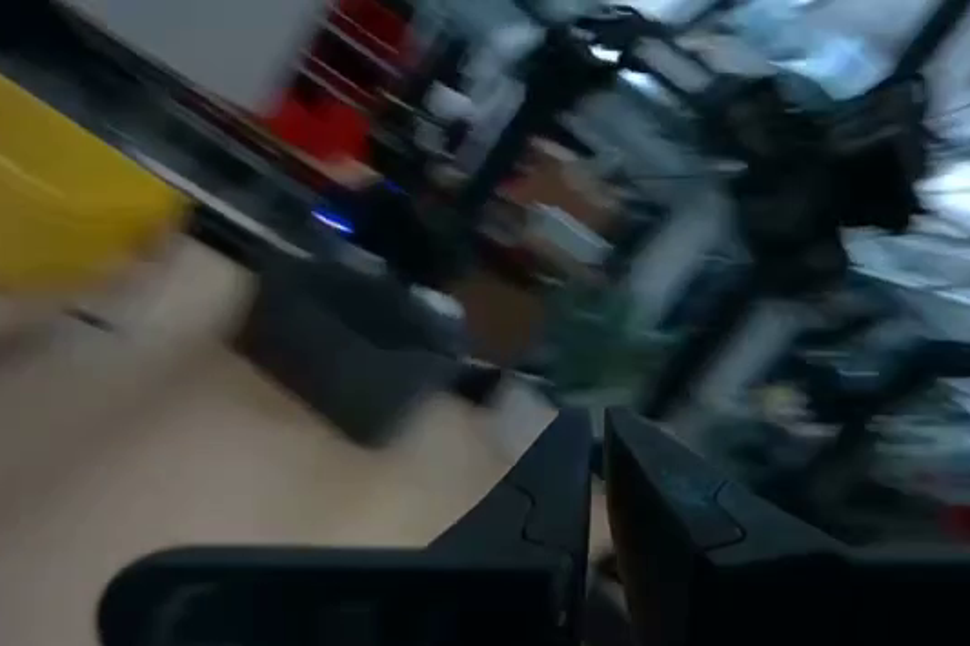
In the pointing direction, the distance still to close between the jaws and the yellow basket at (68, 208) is 217 millimetres.
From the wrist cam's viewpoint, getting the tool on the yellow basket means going up.
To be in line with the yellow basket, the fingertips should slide 267 millimetres left.
